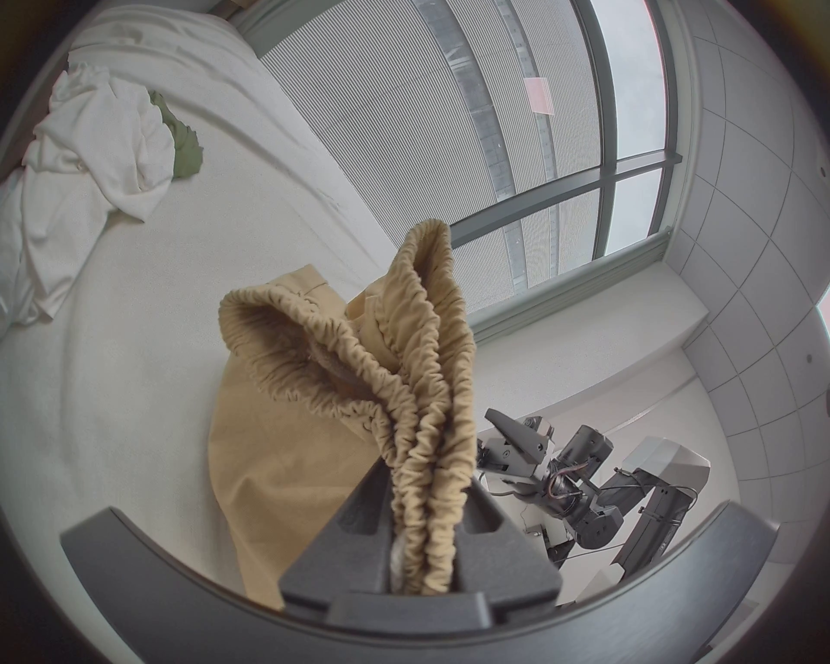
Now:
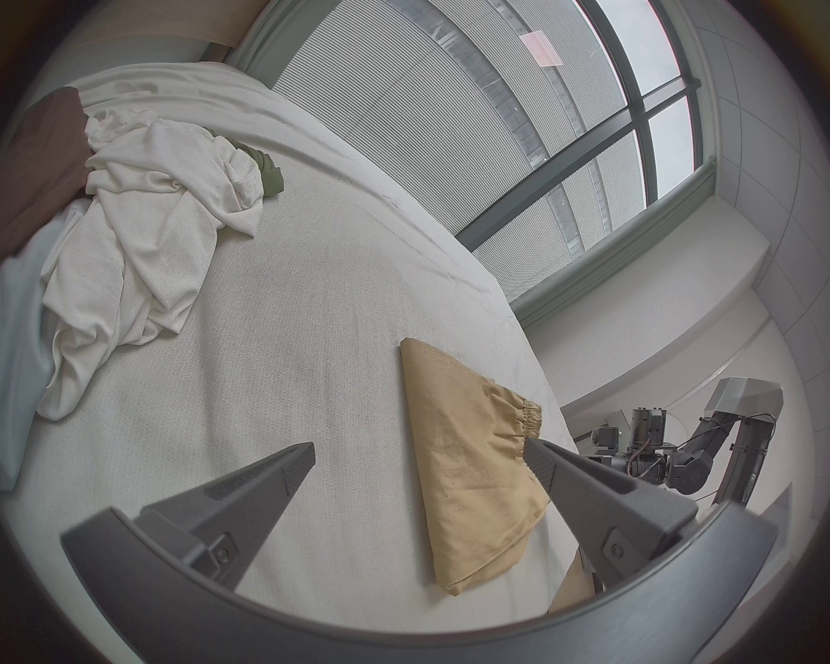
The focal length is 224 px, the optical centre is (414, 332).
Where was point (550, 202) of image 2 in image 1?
[505, 237]
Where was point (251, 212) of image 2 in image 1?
[150, 195]
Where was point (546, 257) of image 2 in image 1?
[489, 289]
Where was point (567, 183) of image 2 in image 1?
[525, 222]
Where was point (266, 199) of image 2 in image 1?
[177, 180]
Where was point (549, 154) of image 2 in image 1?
[515, 192]
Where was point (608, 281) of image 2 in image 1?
[544, 321]
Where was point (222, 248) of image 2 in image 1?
[109, 233]
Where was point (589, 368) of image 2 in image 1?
[514, 400]
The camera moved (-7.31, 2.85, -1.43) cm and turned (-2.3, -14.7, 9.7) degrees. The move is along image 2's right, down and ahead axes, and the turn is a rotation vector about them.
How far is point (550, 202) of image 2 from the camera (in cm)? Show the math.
Same point in image 1: (505, 237)
Lens distortion: too large to triangulate
Depth by eye: about 114.9 cm
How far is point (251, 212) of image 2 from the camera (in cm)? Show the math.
Same point in image 1: (150, 195)
Lens distortion: too large to triangulate
Depth by eye: about 18.2 cm
